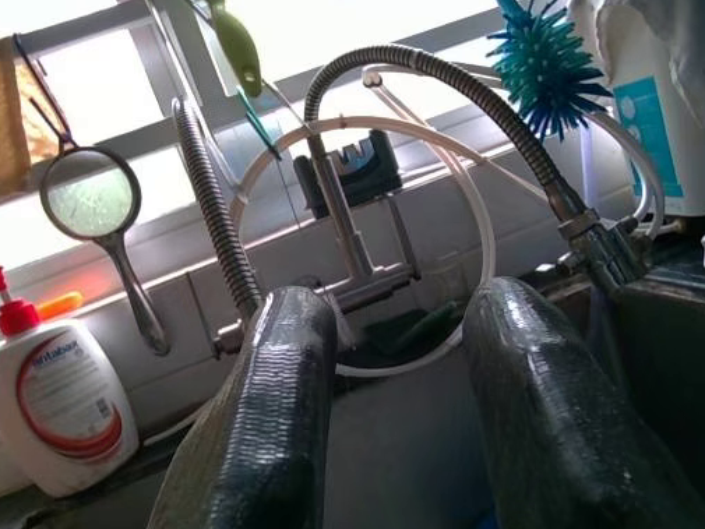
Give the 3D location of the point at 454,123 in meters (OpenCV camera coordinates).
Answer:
(0.111, -0.153, 0.609)

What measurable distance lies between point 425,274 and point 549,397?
43.1 cm

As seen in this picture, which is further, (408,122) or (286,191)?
(286,191)

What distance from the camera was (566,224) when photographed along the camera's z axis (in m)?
0.333

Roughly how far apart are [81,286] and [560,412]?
54.5 cm

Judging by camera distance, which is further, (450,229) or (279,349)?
(450,229)

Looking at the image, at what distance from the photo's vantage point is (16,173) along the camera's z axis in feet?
1.519

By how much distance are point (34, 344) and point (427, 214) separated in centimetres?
34.2

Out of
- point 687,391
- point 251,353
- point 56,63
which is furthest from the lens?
point 56,63

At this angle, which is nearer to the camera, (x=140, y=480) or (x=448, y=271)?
(x=140, y=480)

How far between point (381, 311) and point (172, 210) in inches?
8.94

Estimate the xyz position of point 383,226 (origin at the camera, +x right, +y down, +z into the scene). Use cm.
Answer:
(2.7, -3.3, 49.9)

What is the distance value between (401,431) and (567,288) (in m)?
0.193

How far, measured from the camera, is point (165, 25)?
1.570 feet

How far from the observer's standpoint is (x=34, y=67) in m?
0.468

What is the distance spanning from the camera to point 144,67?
1.657 ft

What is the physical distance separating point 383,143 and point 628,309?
254mm

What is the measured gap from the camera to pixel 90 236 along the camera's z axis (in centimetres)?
47.9

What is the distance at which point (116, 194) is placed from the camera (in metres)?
0.481

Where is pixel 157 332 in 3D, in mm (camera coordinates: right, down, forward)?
(-172, 61, 491)

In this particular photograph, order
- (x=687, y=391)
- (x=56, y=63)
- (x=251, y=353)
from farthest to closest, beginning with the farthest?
(x=56, y=63), (x=687, y=391), (x=251, y=353)

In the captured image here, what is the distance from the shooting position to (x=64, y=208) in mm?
473

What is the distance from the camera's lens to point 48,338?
43.6 cm
